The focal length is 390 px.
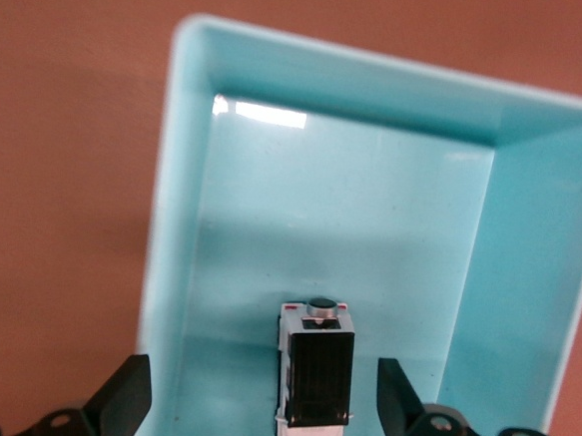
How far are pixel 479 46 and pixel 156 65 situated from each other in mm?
239

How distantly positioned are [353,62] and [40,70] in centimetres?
21.4

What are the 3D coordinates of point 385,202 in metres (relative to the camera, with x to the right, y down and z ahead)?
(0.073, -0.012, 0.297)

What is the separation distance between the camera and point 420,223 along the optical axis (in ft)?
0.992

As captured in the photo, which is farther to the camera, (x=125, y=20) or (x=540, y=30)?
(x=540, y=30)

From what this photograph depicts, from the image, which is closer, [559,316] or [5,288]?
[559,316]

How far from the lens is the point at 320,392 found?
0.831ft

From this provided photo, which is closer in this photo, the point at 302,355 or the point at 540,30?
the point at 302,355

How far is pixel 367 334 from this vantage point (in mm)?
310

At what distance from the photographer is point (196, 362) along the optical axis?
0.297 m

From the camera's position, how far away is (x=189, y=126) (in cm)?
20.8

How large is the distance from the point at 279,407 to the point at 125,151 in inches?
9.09

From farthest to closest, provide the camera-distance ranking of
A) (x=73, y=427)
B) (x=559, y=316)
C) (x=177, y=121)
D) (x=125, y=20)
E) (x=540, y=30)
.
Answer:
1. (x=540, y=30)
2. (x=125, y=20)
3. (x=559, y=316)
4. (x=177, y=121)
5. (x=73, y=427)

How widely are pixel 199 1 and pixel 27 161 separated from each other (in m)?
0.162

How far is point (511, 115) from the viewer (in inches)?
8.99

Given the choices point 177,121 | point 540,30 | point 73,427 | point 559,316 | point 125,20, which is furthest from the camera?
point 540,30

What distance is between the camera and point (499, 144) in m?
0.290

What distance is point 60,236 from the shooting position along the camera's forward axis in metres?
0.277

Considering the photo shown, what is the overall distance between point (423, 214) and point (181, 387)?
233 millimetres

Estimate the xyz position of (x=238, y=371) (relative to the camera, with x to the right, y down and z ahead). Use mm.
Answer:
(-42, 122, 302)

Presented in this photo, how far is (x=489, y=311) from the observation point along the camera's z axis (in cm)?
28.2

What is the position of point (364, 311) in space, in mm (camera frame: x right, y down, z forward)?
(59, 75, 307)

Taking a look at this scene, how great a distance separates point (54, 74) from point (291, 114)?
163mm
